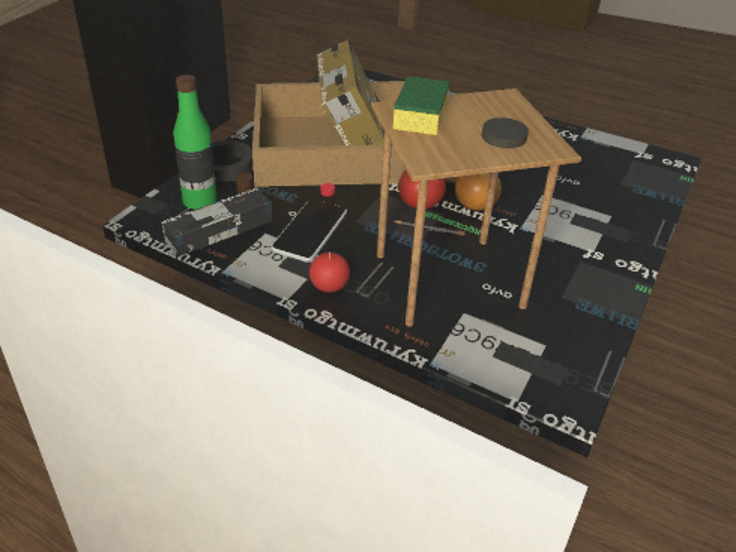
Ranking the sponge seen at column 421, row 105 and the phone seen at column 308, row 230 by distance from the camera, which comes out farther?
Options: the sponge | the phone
the phone
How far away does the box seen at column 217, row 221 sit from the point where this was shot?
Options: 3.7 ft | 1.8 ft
3.7 ft
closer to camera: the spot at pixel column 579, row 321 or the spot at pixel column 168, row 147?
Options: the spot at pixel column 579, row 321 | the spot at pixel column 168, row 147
the spot at pixel column 579, row 321
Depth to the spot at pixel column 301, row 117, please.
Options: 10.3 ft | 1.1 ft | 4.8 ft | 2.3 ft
4.8 ft
